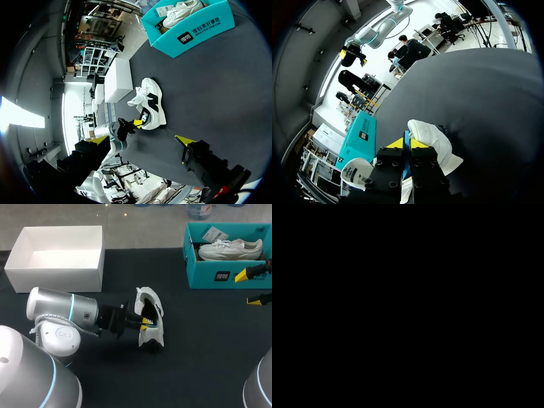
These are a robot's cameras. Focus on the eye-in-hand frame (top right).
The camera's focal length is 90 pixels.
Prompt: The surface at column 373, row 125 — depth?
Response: 60 cm.

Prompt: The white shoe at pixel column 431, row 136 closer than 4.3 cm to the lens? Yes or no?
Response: No.

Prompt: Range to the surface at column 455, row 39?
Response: 225 cm.

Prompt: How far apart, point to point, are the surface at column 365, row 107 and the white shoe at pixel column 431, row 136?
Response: 289 cm.

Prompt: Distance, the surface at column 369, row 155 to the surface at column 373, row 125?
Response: 28 cm.

